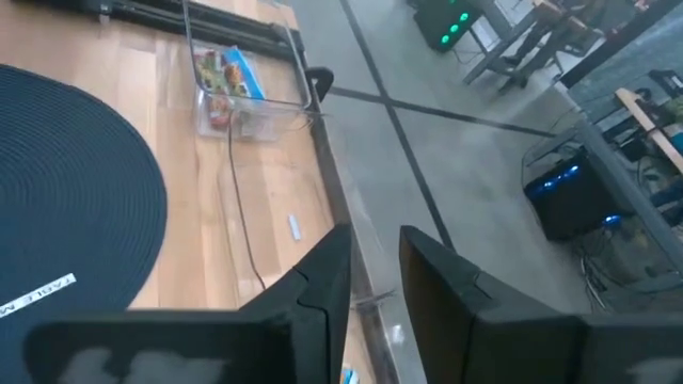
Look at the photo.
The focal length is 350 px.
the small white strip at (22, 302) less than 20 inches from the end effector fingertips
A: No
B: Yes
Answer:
B: Yes
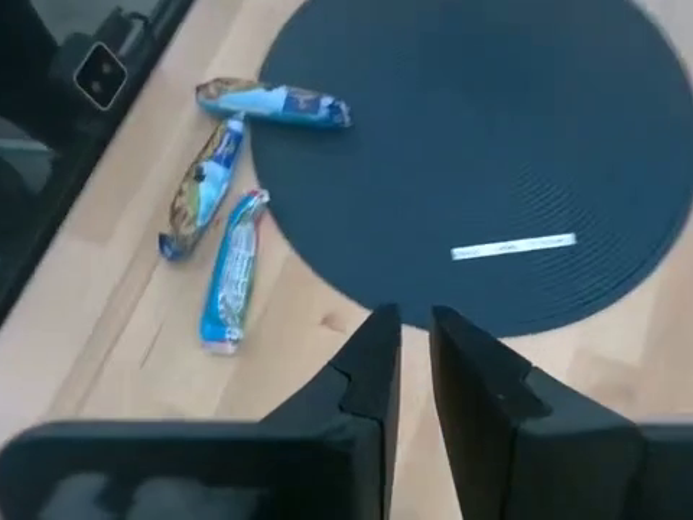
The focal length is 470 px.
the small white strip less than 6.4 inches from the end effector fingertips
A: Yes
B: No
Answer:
B: No
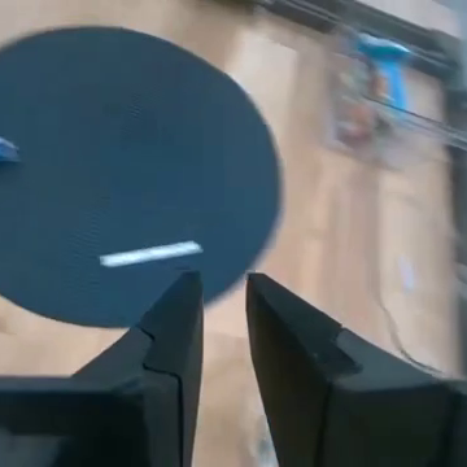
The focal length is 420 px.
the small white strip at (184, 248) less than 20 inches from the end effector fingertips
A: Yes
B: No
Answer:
A: Yes
